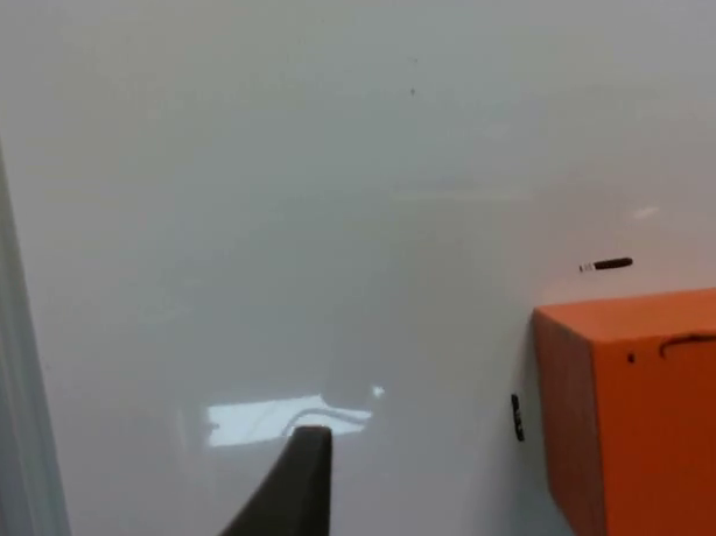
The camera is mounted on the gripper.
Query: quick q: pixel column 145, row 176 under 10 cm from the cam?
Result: no
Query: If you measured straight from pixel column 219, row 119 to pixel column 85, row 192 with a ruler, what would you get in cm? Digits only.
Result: 4
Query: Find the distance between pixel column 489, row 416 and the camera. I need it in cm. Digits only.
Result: 19
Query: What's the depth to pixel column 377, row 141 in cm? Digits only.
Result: 18
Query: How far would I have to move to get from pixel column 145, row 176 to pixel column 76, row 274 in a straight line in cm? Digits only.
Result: 3
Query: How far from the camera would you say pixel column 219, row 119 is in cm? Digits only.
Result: 18
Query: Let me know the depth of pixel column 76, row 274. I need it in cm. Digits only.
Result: 19
